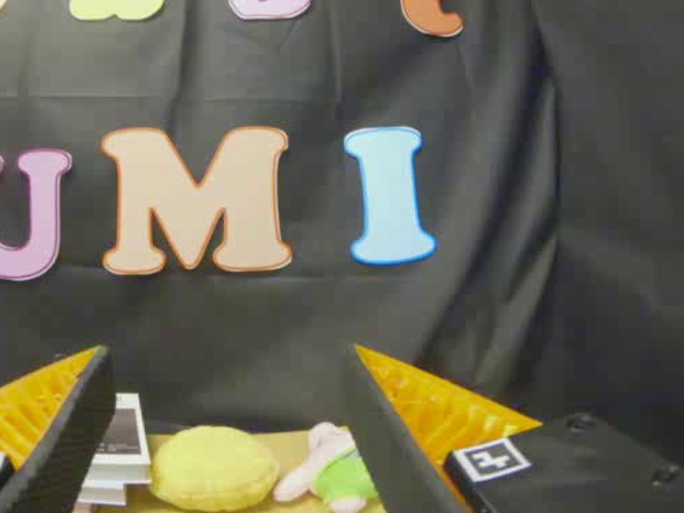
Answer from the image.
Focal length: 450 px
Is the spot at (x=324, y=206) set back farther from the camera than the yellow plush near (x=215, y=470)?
Yep.
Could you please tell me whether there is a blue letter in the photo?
Yes, there is.
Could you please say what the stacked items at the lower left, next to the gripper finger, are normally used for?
They look like books, for reading.
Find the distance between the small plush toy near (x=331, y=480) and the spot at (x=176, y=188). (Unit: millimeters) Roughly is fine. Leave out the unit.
651
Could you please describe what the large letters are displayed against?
A black fabric backdrop.
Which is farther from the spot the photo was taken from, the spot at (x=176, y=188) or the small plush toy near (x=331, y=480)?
spot at (x=176, y=188)
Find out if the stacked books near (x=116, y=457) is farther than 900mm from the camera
Nope.
